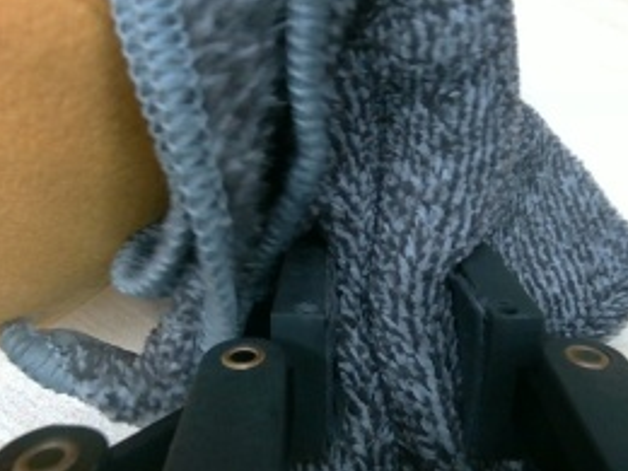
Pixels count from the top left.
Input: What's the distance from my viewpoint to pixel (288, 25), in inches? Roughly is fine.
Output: 3 in
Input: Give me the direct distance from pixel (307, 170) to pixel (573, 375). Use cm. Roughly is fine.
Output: 5 cm
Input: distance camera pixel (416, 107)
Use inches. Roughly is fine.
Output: 3 in
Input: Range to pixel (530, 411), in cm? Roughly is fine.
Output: 7 cm
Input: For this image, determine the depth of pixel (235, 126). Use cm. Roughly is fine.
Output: 8 cm
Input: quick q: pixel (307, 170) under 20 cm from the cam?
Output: yes
